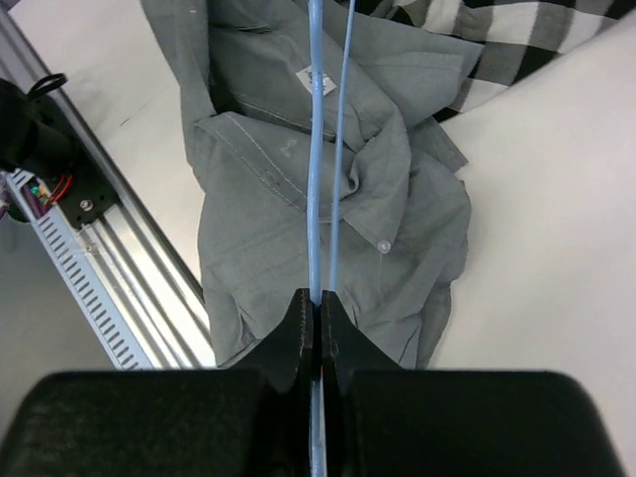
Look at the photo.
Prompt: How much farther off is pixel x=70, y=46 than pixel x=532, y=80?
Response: 135 millimeters behind.

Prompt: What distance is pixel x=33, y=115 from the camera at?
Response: 434 millimeters from the camera.

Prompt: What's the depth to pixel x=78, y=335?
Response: 480 millimeters from the camera.

